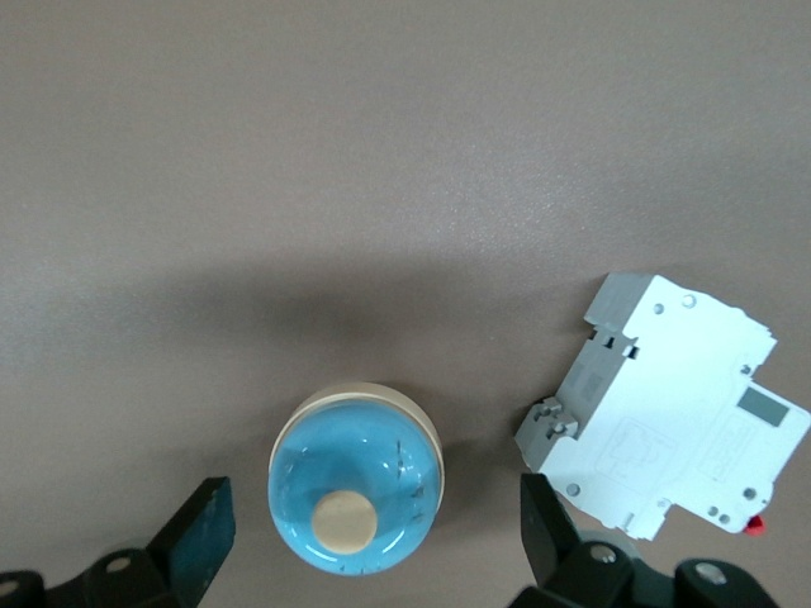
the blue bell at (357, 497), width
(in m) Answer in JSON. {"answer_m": 0.056}
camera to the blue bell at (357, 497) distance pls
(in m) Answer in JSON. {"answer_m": 0.148}
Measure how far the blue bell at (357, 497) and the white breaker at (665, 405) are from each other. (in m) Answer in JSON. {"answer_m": 0.097}
